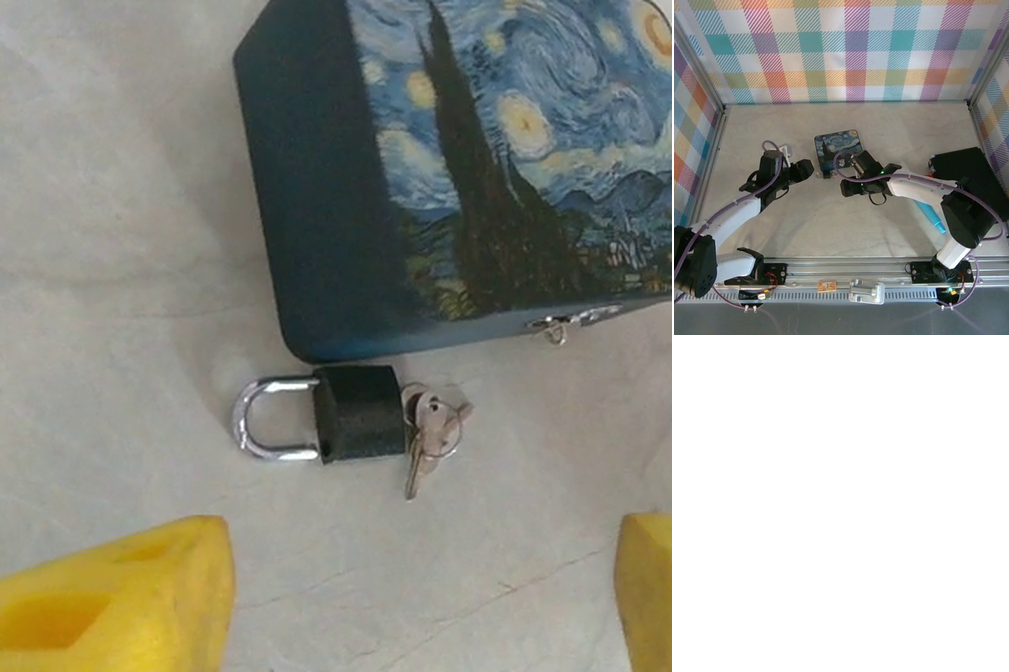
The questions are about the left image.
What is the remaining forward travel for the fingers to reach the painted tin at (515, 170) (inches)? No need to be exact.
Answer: Roughly 5 in.
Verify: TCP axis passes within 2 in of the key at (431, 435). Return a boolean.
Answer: False
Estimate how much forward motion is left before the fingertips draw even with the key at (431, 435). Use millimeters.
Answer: 135 mm more.
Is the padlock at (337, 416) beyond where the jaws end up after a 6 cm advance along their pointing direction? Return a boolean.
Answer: True
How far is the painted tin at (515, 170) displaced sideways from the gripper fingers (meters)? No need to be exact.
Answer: Around 0.03 m right.
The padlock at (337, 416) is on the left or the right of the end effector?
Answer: Easy: left.
